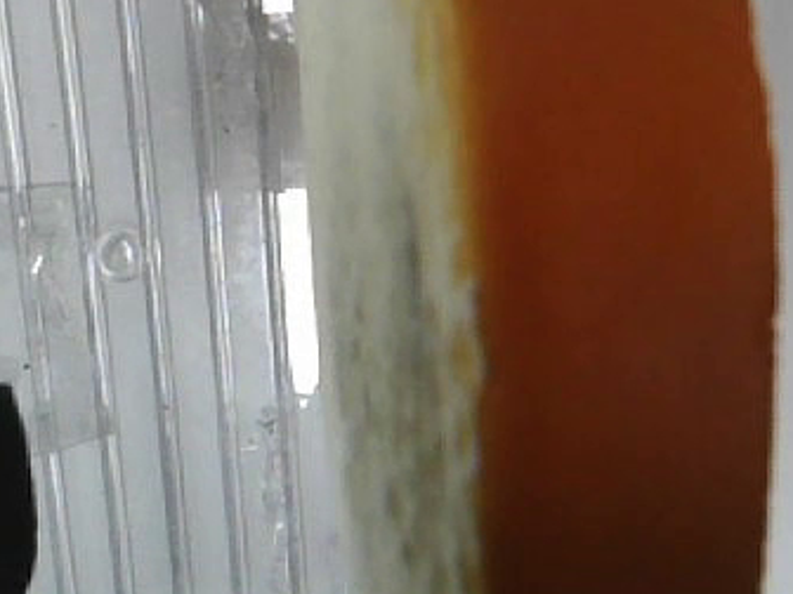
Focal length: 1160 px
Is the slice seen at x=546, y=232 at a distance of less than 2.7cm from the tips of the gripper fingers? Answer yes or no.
no
